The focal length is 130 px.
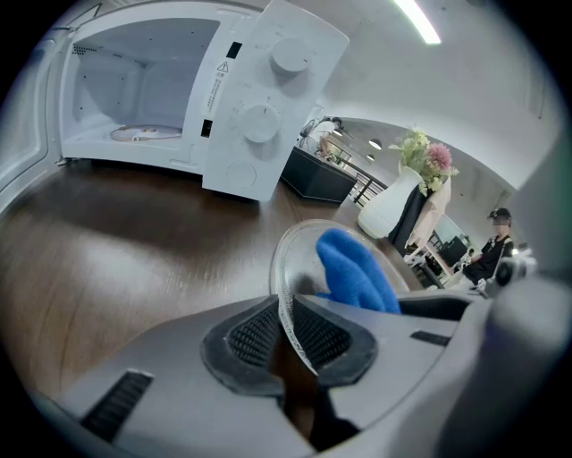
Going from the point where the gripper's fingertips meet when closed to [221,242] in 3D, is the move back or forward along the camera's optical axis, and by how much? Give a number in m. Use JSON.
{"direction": "forward", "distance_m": 0.026}

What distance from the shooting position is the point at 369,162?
384.1 centimetres

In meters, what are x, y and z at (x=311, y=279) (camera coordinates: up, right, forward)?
(-0.058, 0.030, 0.147)

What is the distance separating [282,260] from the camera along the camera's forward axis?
0.485ft

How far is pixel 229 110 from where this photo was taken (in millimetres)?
107

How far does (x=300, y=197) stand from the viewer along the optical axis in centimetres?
31.4

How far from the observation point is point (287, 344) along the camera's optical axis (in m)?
0.103

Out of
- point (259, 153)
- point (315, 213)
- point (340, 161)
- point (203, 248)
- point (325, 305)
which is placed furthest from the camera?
point (340, 161)

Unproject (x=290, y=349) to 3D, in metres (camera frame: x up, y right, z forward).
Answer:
(-0.110, 0.006, 0.098)

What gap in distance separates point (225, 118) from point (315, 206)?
258 mm

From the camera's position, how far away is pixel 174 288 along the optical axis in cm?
8.3

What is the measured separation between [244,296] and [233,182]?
0.448ft

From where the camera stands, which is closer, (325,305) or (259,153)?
(325,305)

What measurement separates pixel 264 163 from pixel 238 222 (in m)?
0.082

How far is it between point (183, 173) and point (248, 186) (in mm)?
135

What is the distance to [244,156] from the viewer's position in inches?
5.73

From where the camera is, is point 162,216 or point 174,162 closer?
point 162,216

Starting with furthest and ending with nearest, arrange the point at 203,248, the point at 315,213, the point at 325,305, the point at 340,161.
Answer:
the point at 340,161, the point at 315,213, the point at 203,248, the point at 325,305

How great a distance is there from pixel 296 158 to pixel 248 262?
0.279 meters

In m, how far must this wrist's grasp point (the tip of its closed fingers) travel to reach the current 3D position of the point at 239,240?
0.082

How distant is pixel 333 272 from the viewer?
0.090 meters

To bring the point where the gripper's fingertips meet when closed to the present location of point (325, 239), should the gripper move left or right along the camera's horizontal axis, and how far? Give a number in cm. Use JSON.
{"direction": "right", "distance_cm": 2.9}

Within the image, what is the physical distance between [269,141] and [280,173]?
4.3cm

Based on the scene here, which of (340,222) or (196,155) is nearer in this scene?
(196,155)

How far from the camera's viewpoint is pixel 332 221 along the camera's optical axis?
0.289 meters

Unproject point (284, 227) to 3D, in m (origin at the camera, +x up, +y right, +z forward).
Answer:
(0.001, 0.000, 0.203)

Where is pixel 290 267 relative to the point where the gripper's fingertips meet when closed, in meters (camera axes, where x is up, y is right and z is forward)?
(0.009, -0.001, 0.036)
